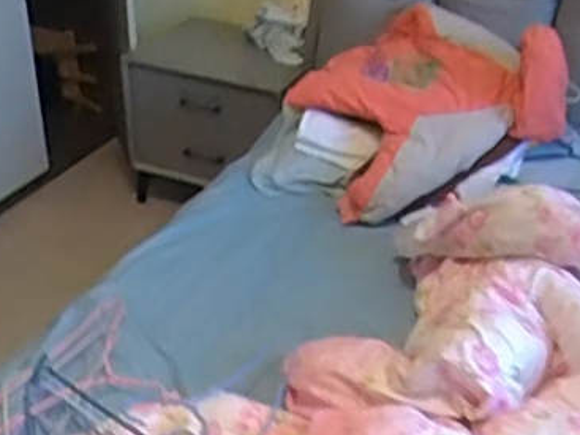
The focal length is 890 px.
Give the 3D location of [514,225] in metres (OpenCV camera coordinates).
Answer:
(0.354, 0.012, 1.387)

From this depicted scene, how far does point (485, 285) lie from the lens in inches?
48.38

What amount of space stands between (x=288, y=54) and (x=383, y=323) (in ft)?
3.39

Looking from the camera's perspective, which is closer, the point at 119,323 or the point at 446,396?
the point at 446,396

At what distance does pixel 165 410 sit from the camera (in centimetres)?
124.2

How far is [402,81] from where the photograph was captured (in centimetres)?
185.7

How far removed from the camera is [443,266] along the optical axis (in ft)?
4.87

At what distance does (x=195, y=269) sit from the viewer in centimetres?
159.8

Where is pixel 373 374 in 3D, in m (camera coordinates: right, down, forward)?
(0.113, 0.211, 1.201)

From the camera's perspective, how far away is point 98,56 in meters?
2.68

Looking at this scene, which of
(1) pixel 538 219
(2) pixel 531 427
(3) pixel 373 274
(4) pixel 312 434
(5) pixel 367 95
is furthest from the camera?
(5) pixel 367 95

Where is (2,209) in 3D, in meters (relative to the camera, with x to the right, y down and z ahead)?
(-0.805, -0.022, 2.586)

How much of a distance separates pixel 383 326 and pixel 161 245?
0.42 meters

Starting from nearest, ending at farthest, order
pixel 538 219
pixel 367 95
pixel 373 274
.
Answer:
pixel 538 219 < pixel 373 274 < pixel 367 95

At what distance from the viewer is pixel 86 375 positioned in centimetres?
130.9

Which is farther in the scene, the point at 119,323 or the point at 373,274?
the point at 373,274

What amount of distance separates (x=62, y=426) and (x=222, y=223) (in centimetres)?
54.9

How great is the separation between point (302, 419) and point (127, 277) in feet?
1.60

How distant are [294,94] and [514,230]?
2.144ft

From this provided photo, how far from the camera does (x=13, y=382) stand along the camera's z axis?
50.44 inches

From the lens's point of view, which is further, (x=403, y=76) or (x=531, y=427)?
(x=403, y=76)

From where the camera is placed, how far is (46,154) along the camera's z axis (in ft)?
8.35

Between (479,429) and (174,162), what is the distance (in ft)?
5.04
